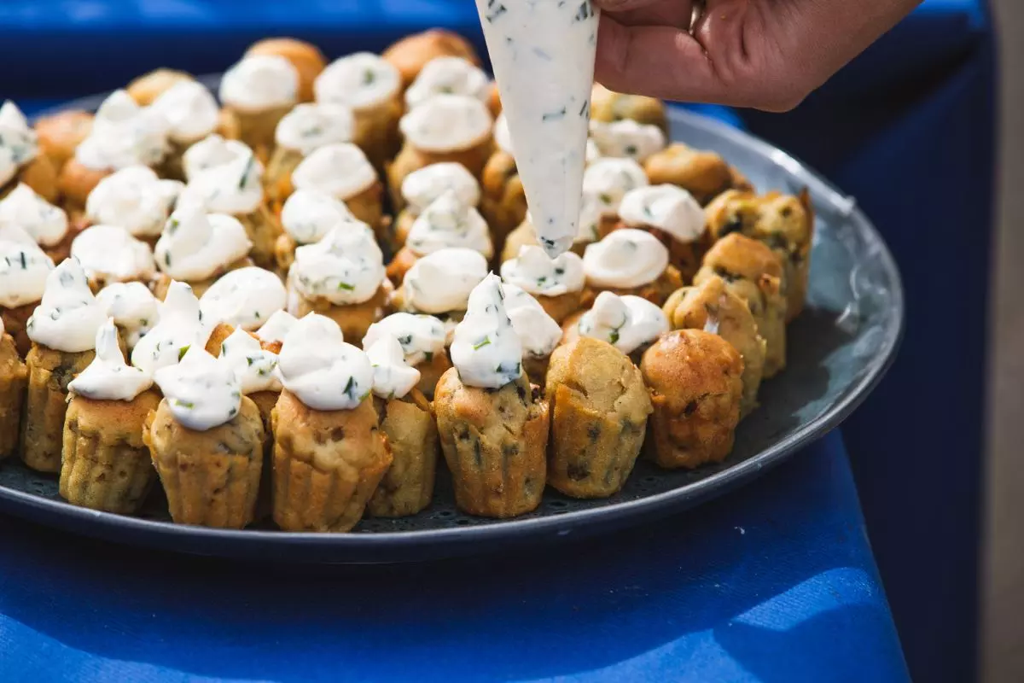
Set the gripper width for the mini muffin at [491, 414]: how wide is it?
2.6cm.
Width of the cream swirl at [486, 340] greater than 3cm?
Nope.
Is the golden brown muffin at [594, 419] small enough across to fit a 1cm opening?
Nope.
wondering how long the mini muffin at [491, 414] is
5.7cm.
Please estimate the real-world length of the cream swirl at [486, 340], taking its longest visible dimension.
2.7cm.
